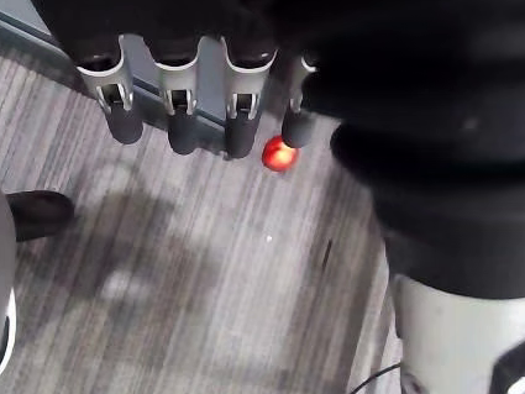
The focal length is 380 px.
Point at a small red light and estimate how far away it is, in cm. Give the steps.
Position in the image: (274, 159)
Opposite edges: (265, 146), (291, 165)
Apparent span = sqrt((291 - 265)**2 + (165 - 146)**2) = 32 px
Physical span ~ 5.9 cm
Distance from the camera = focal length * physical span / apparent span = 380 * 5.9 / 32 = 70.1 cm
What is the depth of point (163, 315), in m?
0.647
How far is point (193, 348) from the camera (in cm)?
67.0
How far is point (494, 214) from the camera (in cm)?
6.1
